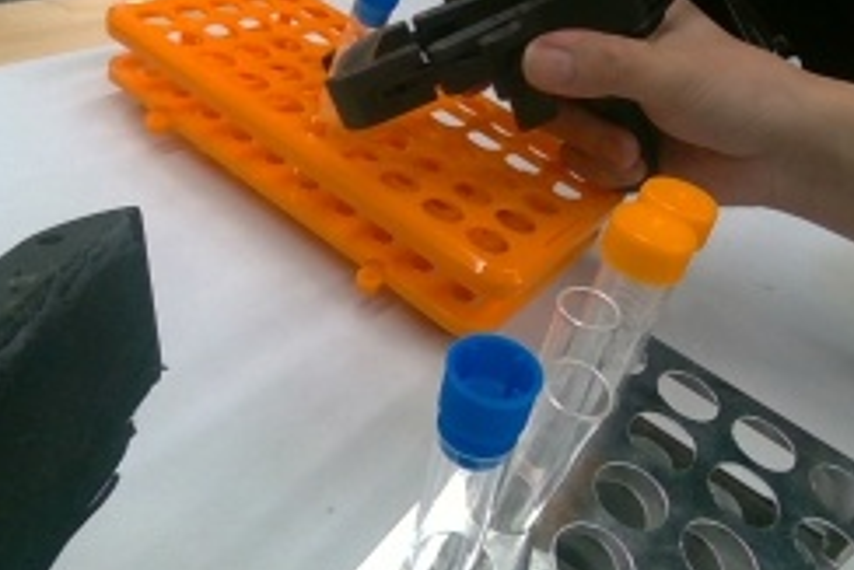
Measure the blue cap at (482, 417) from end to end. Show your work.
Physical size ≈ 2.2 cm
Endpoints: (470, 467), (502, 338)
Apparent size = √((502 - 470)² + (467 - 338)²) = 133 px
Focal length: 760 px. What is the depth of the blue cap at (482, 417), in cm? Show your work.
Distance = focal length × physical size / apparent size = 760 × 2.2 / 133 = 12.6 cm
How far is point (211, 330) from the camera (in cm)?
28.7
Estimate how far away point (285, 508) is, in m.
0.238
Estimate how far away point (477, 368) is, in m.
0.131
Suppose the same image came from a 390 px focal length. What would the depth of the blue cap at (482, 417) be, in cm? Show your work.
Distance = focal length × physical size / apparent size = 390 × 2.2 / 133 = 6.5 cm
